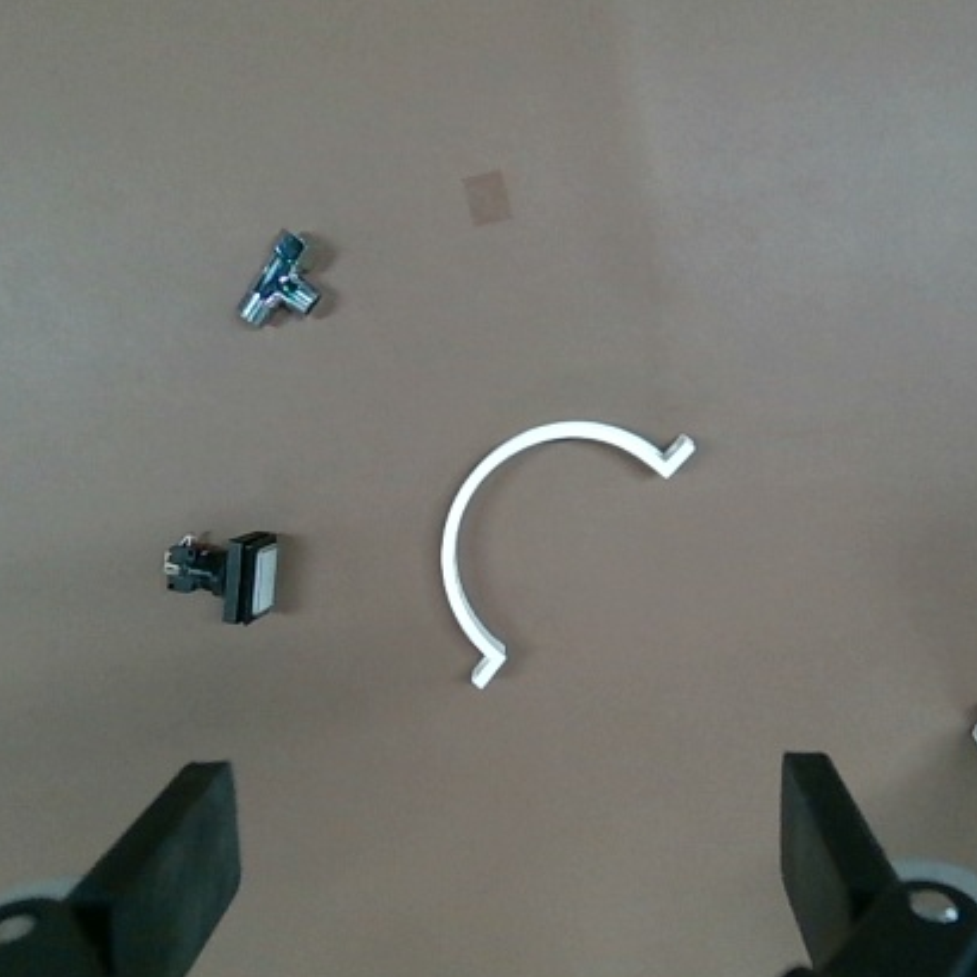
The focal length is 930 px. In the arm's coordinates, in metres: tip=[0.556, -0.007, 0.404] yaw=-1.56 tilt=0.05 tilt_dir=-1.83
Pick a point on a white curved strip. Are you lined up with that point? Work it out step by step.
White curved strip: at (568, 430)
Going straight down, the gripper lands at: (527, 462)
Error right in the image ≈ 0.025 m
Error up in the image ≈ 0.021 m
Image right, in the arm's axes = (cos(yaw), sin(yaw)) = (cos(-1.56), sin(-1.56)) = (0.011, -1.000)
Image up, in the arm's axes = (-sin(yaw), cos(yaw)) = (1.000, 0.011)
Move = error right · image right + error up · image up = 0.025 · (0.011, -1.000) + 0.021 · (1.000, 0.011) = (0.021, -0.025) m
Target = tip + move = (0.556, -0.007) + (0.021, -0.025) = (0.577, -0.032) m
Distance to move = √(0.021² + (-0.025)²) = 0.033 m
Lined up (within 0.02 m)? 0.033 ≥ 0.02, so no
